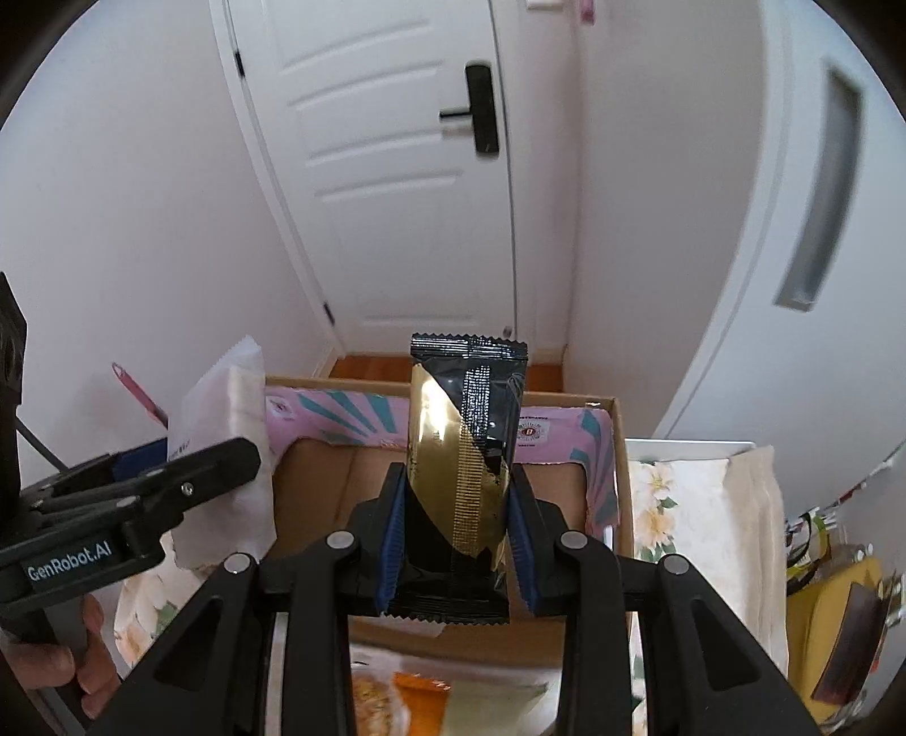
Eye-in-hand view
Which way must the white packet seen at column 225, row 407 move to reach the black-and-gold bar wrapper seen at column 467, row 379, left or right? -> Right
Along the horizontal axis of the image, is the cardboard box seen at column 319, row 481 left or right of the black-and-gold bar wrapper seen at column 467, row 379? -> Left
So to get the black-and-gold bar wrapper seen at column 467, row 379 to the cardboard box seen at column 319, row 481, are we moving it closer to the camera or farther from the camera? -> Farther
In the robot's view, is the black-and-gold bar wrapper seen at column 467, row 379 wider than 0.52 inches? Write 1 for yes and 0 for no. -> 1
Compared with the white packet seen at column 225, row 407, is the cardboard box seen at column 319, row 481 closer to the camera or farther from it? -> Farther
